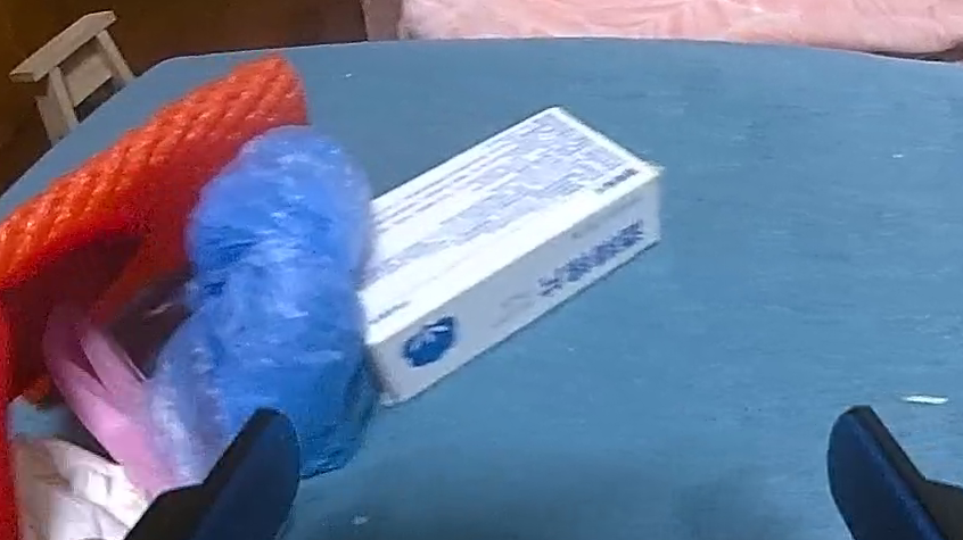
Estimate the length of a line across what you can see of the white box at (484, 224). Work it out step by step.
Actual span ≈ 6.0 cm
Edge pixels: (445, 162), (542, 316)
Apparent span = sqrt((542 - 445)^2 + (316 - 162)^2) = 182 px
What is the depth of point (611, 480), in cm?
17.4
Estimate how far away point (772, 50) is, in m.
0.33
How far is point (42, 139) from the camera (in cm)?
151.0
